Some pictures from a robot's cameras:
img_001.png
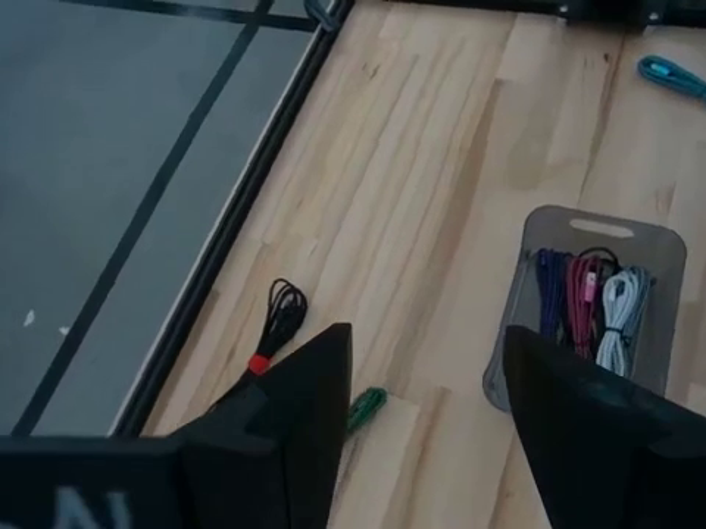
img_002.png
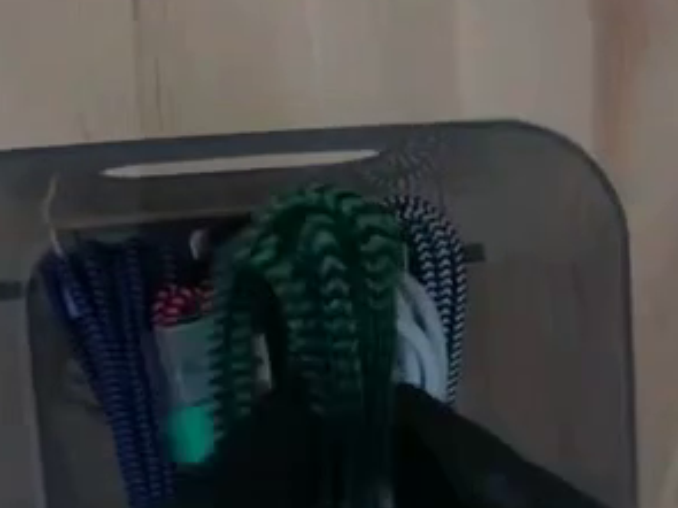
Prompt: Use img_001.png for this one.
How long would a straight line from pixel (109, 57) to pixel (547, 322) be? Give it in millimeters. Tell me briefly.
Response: Roughly 2630 mm in a straight line.

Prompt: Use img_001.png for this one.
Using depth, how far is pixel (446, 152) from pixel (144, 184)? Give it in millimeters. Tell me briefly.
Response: Roughly 1764 mm.

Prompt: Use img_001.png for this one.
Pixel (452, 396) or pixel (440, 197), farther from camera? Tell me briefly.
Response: pixel (440, 197)

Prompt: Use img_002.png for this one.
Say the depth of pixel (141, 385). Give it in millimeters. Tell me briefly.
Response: Estimated at 182 mm.

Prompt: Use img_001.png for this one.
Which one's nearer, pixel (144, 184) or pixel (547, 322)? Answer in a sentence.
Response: That's pixel (547, 322).

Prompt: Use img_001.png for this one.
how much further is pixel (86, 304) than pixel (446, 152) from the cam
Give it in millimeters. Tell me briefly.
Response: Something like 1300 mm.

